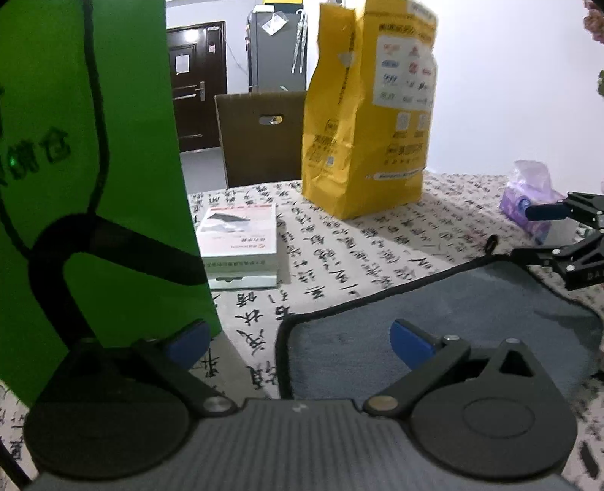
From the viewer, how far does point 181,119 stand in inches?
146.89

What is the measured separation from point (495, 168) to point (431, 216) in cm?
68.4

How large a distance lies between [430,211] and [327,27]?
0.32m

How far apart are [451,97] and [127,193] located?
122.7cm

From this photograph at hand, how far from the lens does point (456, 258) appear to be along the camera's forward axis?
1.009ft

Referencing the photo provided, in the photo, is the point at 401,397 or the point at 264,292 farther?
the point at 264,292

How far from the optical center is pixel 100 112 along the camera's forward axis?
0.324 ft

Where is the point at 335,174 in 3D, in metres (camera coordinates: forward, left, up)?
(0.374, -0.046, 0.096)

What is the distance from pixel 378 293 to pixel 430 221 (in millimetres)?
199

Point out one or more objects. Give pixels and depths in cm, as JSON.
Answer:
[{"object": "green paper bag", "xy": [93, 169], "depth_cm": 10.9}, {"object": "grey-blue towel", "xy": [454, 314], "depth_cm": 21.5}, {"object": "purple tissue pack", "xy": [530, 196], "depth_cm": 35.1}, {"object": "tall yellow paper bag", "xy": [370, 112], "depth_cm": 31.0}, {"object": "cardboard box", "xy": [260, 139], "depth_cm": 97.9}, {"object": "white box", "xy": [240, 242], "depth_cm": 29.6}]

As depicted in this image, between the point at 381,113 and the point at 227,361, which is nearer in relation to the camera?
the point at 227,361

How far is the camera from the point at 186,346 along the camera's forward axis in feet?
0.36

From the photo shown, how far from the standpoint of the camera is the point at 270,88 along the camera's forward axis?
2534 mm

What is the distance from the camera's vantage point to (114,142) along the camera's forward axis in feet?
0.37

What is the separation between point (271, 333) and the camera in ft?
0.72

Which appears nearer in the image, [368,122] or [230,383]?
[230,383]

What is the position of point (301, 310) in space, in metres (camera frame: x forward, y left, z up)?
(0.241, 0.001, -0.056)

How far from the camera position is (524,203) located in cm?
36.5
